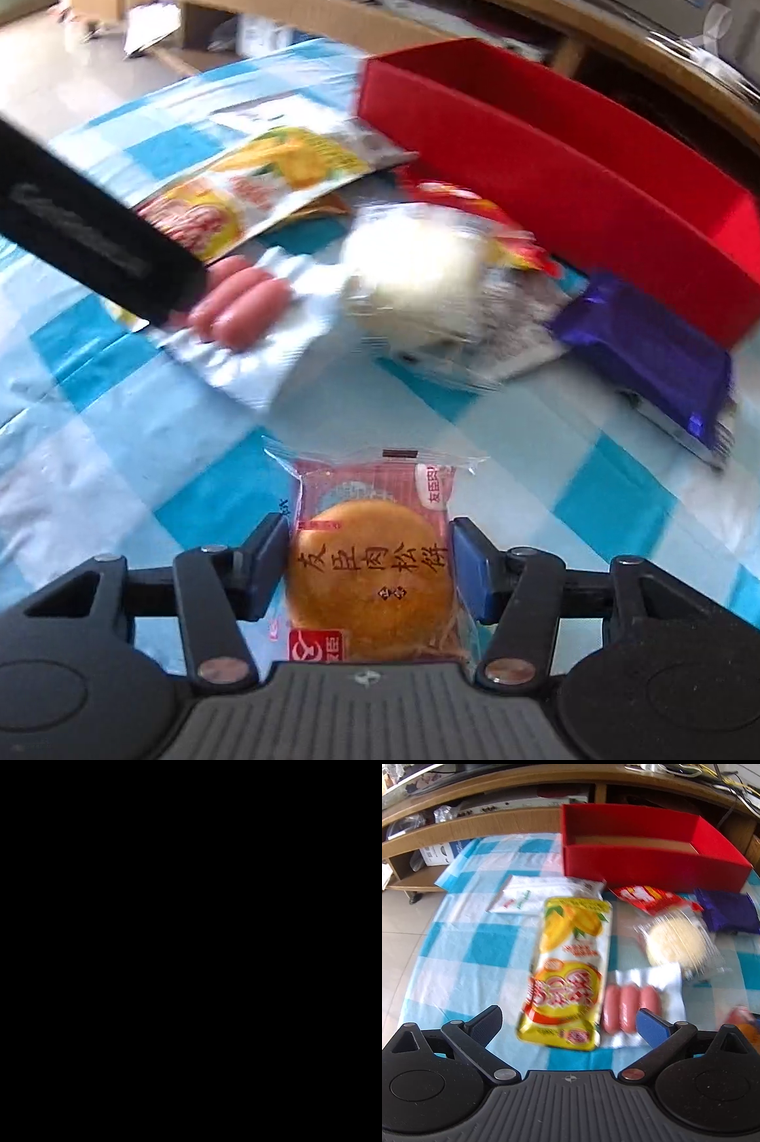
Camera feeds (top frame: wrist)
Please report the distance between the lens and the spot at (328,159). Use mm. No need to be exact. 247 millimetres
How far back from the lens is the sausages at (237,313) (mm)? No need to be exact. 183 millimetres
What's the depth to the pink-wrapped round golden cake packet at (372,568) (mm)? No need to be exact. 120 millimetres
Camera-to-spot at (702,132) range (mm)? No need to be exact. 381 millimetres
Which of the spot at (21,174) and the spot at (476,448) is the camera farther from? the spot at (476,448)
